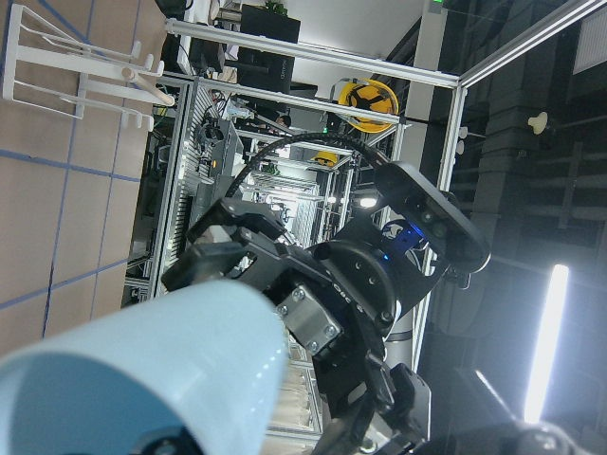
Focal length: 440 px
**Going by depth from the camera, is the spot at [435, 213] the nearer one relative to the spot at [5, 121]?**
Yes

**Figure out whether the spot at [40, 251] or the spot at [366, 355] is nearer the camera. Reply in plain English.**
Between the spot at [366, 355] and the spot at [40, 251], the one more in the foreground is the spot at [366, 355].

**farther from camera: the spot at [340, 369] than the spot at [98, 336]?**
Yes

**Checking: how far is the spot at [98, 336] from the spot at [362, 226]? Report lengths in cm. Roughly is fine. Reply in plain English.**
A straight line from the spot at [98, 336] to the spot at [362, 226] would be 21 cm long.

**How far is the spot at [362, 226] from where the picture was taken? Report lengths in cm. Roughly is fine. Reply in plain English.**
From the viewpoint of this photo, the spot at [362, 226] is 30 cm away.

